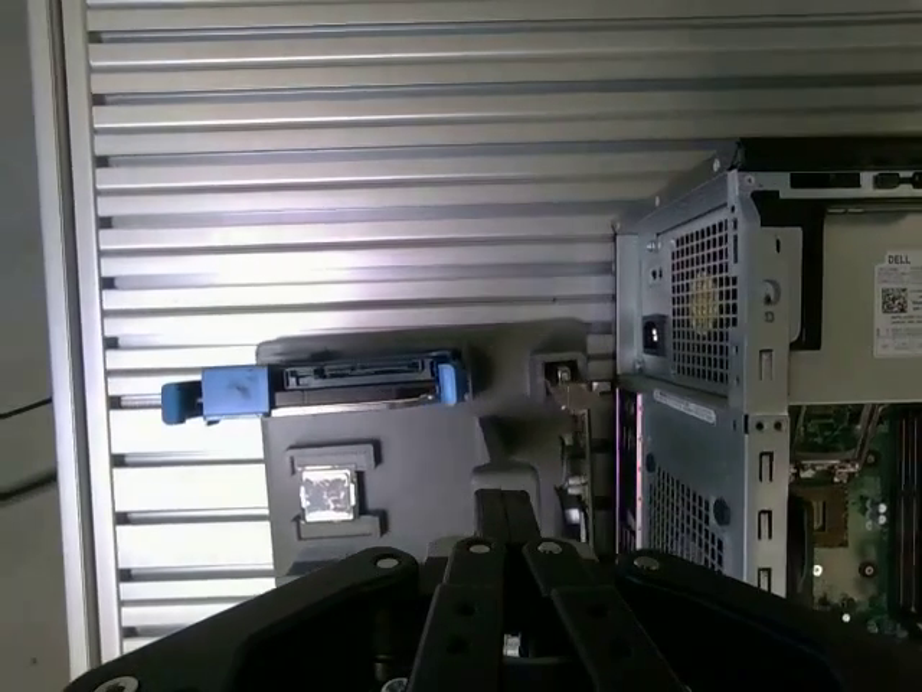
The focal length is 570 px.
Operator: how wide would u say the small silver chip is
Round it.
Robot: 4 cm
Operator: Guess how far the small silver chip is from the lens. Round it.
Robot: 36 cm
